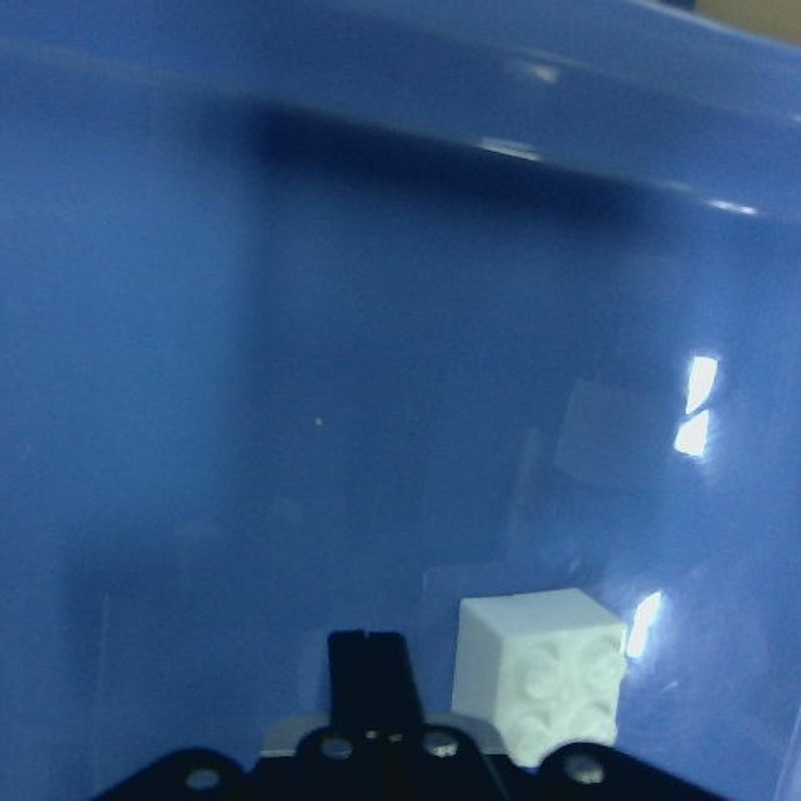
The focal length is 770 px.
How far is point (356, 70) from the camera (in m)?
0.139
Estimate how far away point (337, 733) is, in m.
0.116
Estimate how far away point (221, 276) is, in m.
0.148
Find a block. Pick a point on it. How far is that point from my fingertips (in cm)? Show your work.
Where the fingertips would meet: pixel (364, 681), depth ≈ 16.0 cm
Block: pixel (539, 654), depth ≈ 16.4 cm
Ahead = object depth − fingertip depth = 16.4 − 16.0 = 0.4 cm
Right of the fingertips ≈ 3.7 cm
Down from the fingertips ≈ -0.4 cm
Straight-line distance = √(ahead² + right² + down²) = √(0.4² + 3.7² + (-0.4)²) = 3.7 cm
